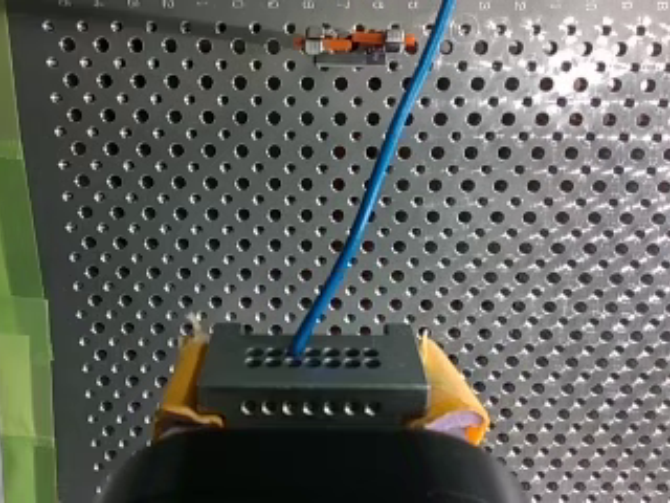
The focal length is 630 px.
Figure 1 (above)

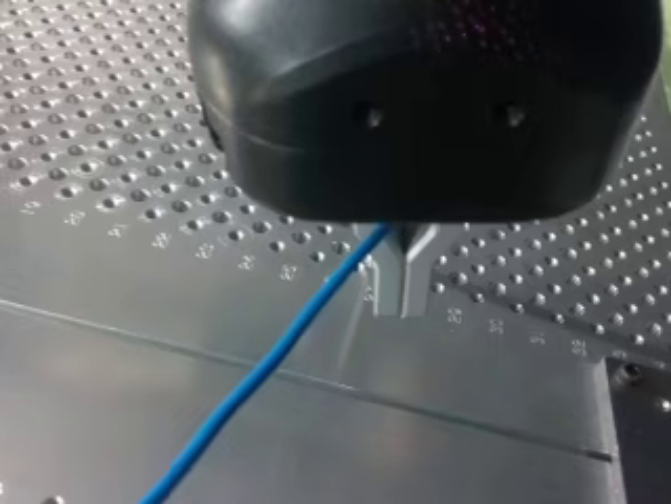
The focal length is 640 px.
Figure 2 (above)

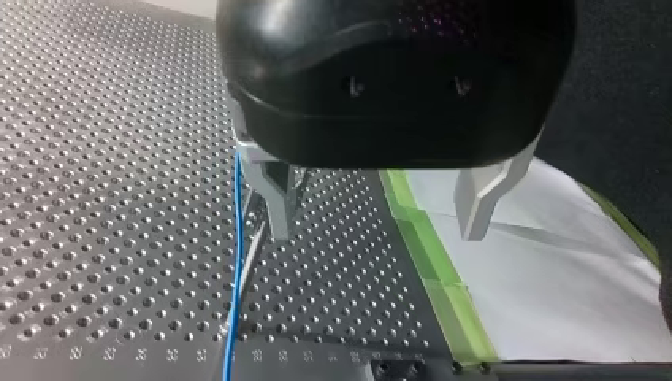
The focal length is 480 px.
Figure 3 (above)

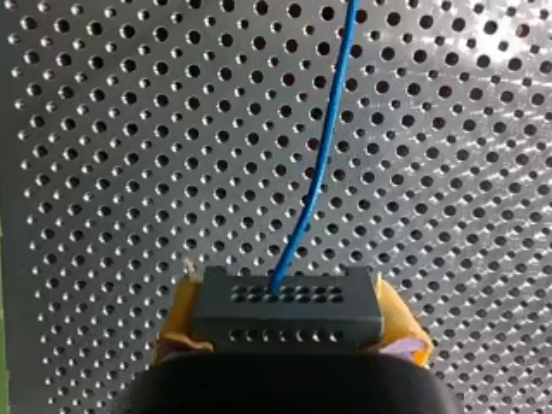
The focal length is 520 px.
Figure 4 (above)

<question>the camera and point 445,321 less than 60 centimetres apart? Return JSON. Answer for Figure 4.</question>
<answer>{"result": true}</answer>
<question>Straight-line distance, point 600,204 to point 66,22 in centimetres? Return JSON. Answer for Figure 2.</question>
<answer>{"result_cm": 34.8}</answer>
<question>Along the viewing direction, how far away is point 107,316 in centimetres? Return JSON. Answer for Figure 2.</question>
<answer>{"result_cm": 26.0}</answer>
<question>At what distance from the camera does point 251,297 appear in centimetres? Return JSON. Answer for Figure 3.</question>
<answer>{"result_cm": 39.8}</answer>
